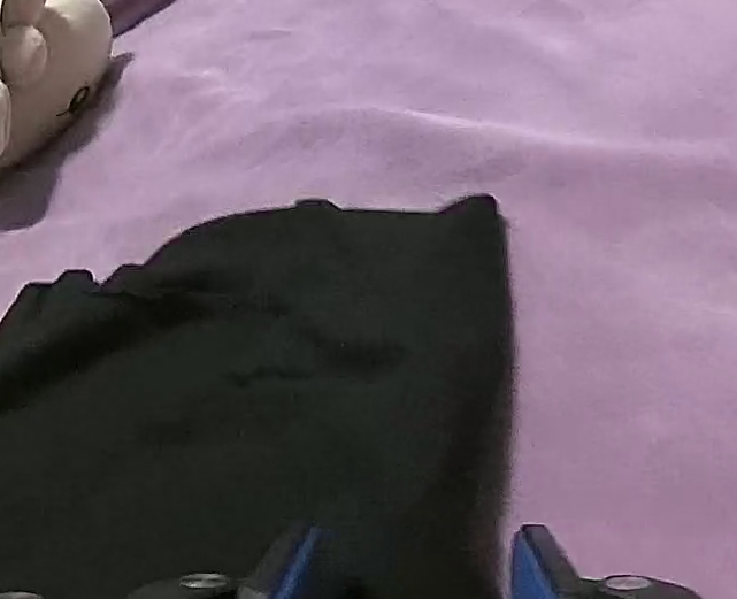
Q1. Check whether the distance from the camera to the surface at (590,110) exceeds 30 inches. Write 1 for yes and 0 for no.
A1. 0

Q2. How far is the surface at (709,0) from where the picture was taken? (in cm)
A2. Estimated at 30.8 centimetres.

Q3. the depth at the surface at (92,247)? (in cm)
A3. It's roughly 41.5 centimetres from the lens.

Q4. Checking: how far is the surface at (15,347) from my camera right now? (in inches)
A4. That's 13.3 inches.

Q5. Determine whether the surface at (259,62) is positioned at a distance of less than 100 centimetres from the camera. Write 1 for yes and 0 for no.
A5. 1

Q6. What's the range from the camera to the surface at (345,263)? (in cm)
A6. Maybe 27.8 centimetres.

